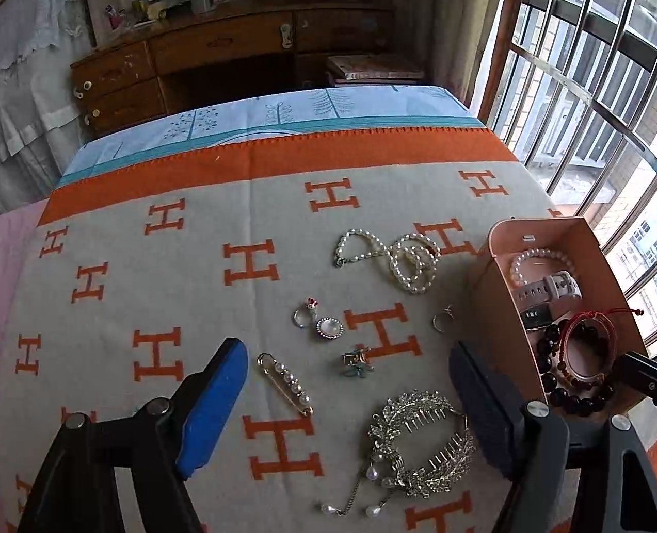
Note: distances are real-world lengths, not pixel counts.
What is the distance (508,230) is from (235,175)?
0.907 ft

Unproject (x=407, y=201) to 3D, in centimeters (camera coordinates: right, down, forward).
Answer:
(7.7, -6.4, 30.1)

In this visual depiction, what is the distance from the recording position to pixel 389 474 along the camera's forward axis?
0.166 meters

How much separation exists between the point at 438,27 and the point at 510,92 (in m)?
0.304

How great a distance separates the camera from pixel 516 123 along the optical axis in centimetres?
74.7

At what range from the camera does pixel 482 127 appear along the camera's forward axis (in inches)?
15.76

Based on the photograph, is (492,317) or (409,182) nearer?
(492,317)

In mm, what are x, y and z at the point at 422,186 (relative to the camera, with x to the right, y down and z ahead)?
(97, -83, 313)

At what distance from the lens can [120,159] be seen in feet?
1.201

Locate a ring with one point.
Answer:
[443,320]

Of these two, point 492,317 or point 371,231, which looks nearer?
point 492,317

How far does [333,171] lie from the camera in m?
0.327

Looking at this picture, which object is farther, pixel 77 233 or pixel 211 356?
pixel 77 233

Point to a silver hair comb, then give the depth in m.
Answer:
[418, 441], 0.178 m

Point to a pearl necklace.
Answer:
[393,255]

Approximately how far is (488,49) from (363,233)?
2.018 ft

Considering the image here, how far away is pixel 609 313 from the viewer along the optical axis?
0.607 ft

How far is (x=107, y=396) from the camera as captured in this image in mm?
190

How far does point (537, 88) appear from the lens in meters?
0.638

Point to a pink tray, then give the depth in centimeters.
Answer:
(495, 293), 20.3 centimeters

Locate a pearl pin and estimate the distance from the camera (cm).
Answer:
[286,382], 19.9 cm

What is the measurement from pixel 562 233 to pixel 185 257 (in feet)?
1.149

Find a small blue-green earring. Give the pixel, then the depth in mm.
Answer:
(356,360), 206 mm
